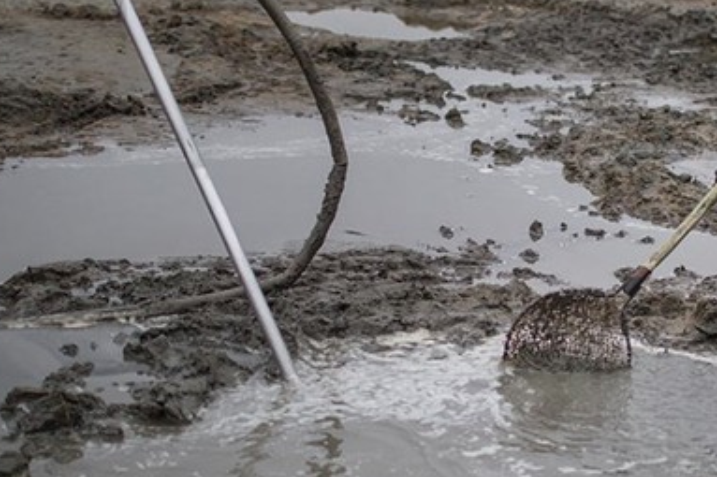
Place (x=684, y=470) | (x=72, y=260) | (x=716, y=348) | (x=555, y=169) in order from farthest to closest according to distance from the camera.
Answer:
(x=555, y=169) → (x=72, y=260) → (x=716, y=348) → (x=684, y=470)

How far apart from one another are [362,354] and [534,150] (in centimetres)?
332

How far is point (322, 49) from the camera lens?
34.5 ft

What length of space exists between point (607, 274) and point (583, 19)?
6.65m

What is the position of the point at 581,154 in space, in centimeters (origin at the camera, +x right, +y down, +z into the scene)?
(155, -59, 782)

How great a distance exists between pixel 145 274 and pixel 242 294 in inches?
27.9

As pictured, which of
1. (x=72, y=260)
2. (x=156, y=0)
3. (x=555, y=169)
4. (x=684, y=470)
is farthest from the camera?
(x=156, y=0)

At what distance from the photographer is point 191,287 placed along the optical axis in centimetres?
565

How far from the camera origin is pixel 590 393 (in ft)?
15.3

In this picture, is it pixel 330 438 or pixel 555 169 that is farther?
pixel 555 169

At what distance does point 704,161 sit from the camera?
7.70 m

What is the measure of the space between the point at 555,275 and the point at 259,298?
183 cm

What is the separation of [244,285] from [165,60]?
18.0 feet

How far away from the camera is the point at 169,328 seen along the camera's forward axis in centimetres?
519

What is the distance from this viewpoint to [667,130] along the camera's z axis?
825cm

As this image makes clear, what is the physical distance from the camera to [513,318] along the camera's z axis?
5360 mm

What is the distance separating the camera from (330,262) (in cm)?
606

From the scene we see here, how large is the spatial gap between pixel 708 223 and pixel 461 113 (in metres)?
2.70

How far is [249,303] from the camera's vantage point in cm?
523

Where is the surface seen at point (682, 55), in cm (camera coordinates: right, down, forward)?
(323, -184, 1118)

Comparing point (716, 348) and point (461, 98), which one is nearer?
point (716, 348)

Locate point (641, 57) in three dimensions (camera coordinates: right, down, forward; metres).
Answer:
(2.73, -1.76, 10.87)

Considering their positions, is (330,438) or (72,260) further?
(72,260)
